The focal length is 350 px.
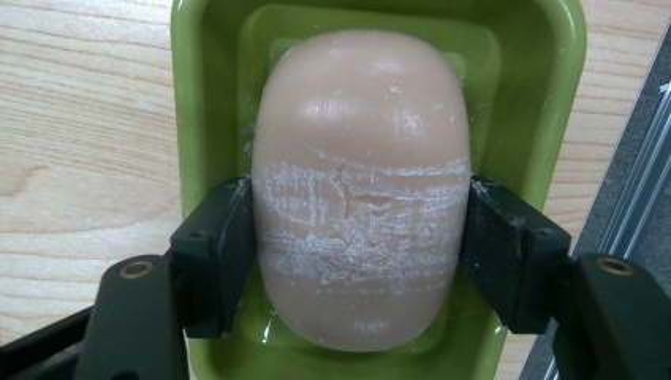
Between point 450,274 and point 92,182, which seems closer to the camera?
point 450,274

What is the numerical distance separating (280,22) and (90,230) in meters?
0.105

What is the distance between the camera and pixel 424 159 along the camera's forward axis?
72mm

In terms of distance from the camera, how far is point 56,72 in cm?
11.1

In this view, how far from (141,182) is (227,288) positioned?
7.3 centimetres

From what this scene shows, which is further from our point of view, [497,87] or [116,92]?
[116,92]

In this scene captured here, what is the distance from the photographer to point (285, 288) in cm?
8.2

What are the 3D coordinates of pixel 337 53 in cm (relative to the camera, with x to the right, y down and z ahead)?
(0.1, -2.9, 7.2)

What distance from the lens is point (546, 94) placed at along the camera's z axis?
88 mm

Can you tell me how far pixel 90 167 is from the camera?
0.120 m

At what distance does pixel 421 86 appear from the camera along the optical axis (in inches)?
2.83

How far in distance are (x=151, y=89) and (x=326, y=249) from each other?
0.083 m

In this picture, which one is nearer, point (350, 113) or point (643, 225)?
point (350, 113)

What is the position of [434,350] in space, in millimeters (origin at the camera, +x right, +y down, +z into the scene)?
(38, 61, 130)

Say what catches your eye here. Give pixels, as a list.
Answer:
- green soap dish (206, 95)

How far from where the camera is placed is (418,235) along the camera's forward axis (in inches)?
3.03

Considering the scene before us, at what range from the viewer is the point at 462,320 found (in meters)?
0.115

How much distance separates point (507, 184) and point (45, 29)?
0.476 feet
